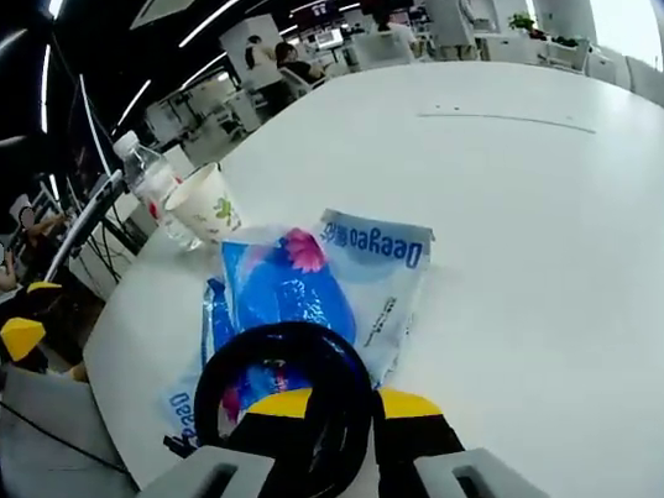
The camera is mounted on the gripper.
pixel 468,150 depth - 25.3 centimeters
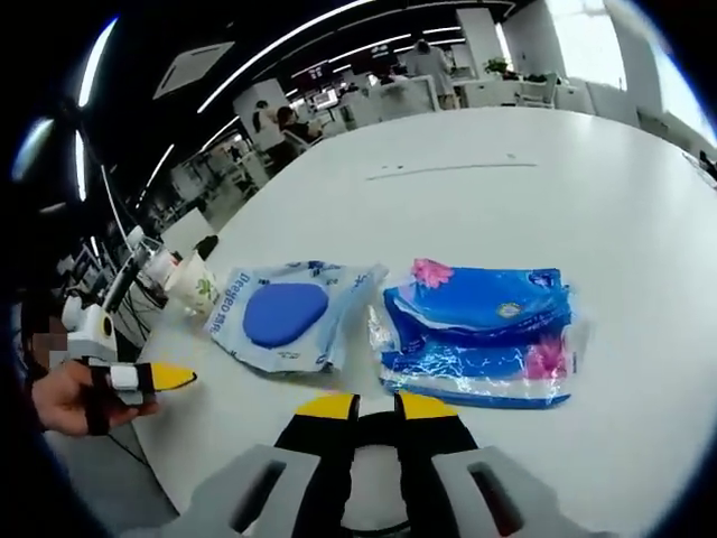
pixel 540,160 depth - 27.4 centimeters
